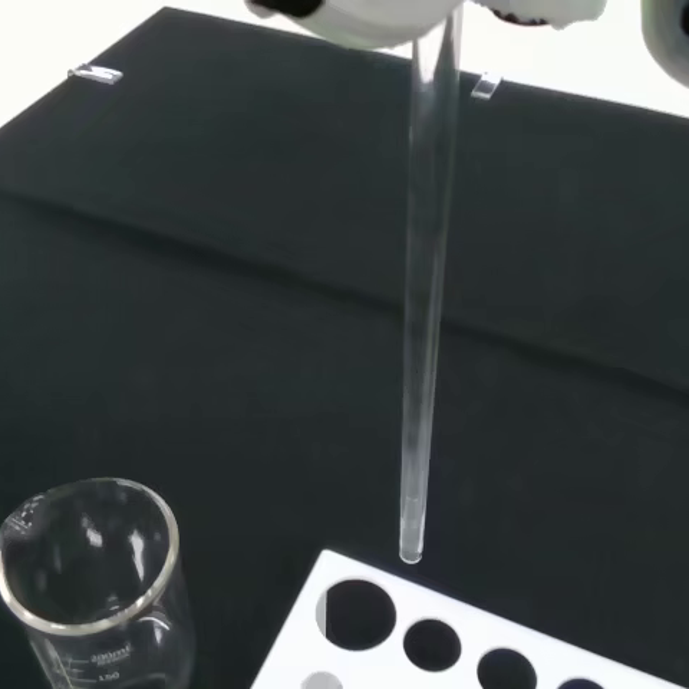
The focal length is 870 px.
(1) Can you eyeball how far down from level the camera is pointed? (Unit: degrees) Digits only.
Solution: 45
